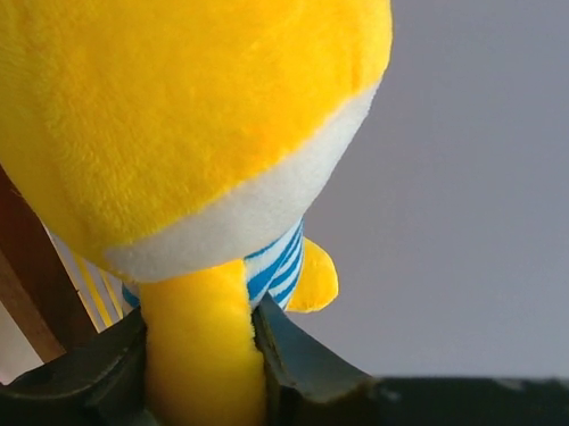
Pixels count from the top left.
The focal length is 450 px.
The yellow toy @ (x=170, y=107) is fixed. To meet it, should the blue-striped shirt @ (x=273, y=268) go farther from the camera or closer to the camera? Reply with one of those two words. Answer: closer
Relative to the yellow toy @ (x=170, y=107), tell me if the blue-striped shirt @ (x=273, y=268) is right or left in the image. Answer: right
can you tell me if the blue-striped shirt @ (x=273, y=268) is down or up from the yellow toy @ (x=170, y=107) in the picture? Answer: down
